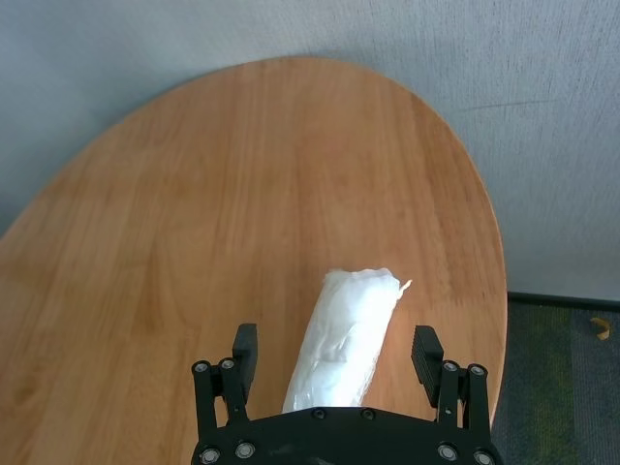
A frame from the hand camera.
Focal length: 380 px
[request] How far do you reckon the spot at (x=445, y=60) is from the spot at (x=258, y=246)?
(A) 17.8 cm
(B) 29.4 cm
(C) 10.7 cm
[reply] B
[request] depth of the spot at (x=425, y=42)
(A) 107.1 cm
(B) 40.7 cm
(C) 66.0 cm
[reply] B
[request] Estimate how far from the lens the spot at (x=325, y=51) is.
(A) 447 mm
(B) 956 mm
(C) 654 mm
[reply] A
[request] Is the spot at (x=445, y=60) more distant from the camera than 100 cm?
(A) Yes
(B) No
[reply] B
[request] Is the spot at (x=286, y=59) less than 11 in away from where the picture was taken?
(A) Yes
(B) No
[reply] B
